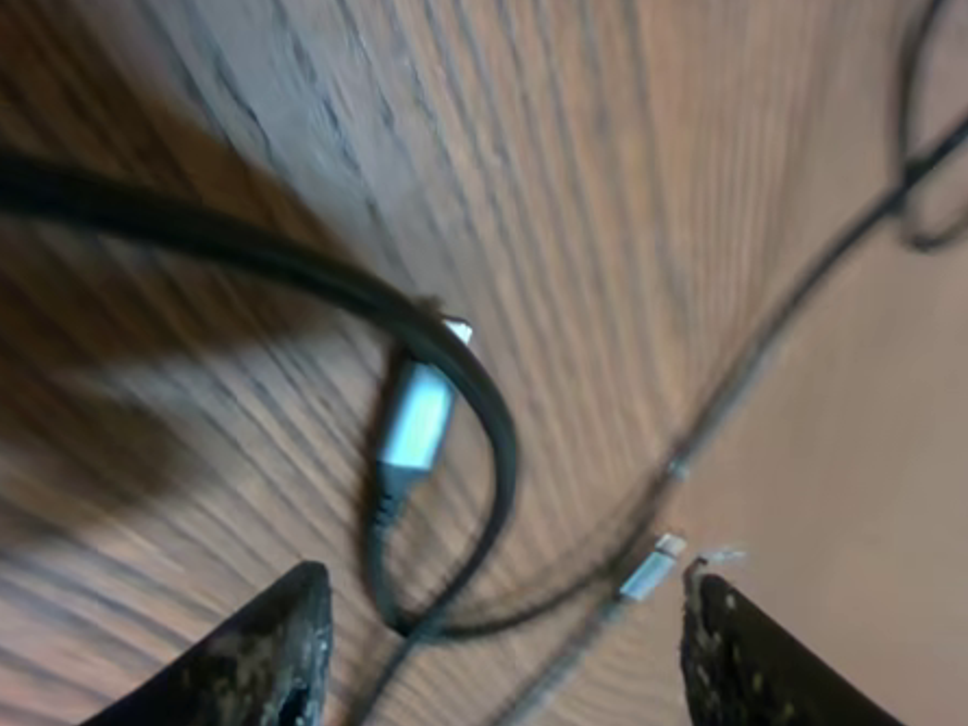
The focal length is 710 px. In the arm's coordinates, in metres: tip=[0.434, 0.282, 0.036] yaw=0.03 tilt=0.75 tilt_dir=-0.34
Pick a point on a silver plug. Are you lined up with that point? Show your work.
Silver plug: pixel (412, 422)
Going straight down, the gripper lands at: (351, 431)
Gap right in the image: about 0.009 m
Gap up in the image: about 0.000 m
Image right, in the arm's axes = (cos(yaw), sin(yaw)) = (cos(0.03), sin(0.03)) = (1.000, 0.030)
Image up, in the arm's axes = (-sin(yaw), cos(yaw)) = (-0.030, 1.000)
Move = gap right * image right + gap up * image up = 0.009 * (1.000, 0.030) + 0.000 * (-0.030, 1.000) = (0.009, 0.000) m
Goal = tip + move = (0.434, 0.282) + (0.009, 0.000) = (0.443, 0.282) m
Distance to move = sqrt(0.009^2 + 0.000^2) = 0.009 m
Lined up (within 0.02 m)? 0.009 < 0.02, so yes
